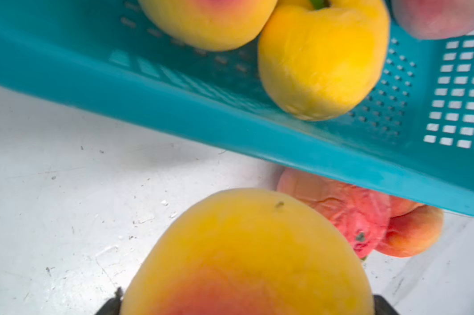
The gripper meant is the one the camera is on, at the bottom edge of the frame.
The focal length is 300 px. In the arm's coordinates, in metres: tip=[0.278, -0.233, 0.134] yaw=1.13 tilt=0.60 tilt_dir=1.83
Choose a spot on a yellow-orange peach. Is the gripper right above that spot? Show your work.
Yellow-orange peach: at (245, 238)
Going straight down, the gripper lands at: (238, 307)
Offset right in the picture ≈ -0.007 m, ignoring height (the point only appears right of the landing spot because of the viewpoint)
Offset up in the picture ≈ 0.030 m
Picture right, in the arm's axes = (cos(yaw), sin(yaw)) = (cos(1.13), sin(1.13)) = (0.427, 0.904)
Picture up, in the arm's axes = (-sin(yaw), cos(yaw)) = (-0.904, 0.427)
Move = offset right · picture right + offset up · picture up = -0.007 · (0.427, 0.904) + 0.030 · (-0.904, 0.427) = (-0.030, 0.006) m
Target = tip + move = (0.278, -0.233) + (-0.030, 0.006) = (0.248, -0.227) m
Distance to move = √((-0.030)² + 0.006²) = 0.031 m
Lined up (within 0.02 m)? 0.031 ≥ 0.02, so no
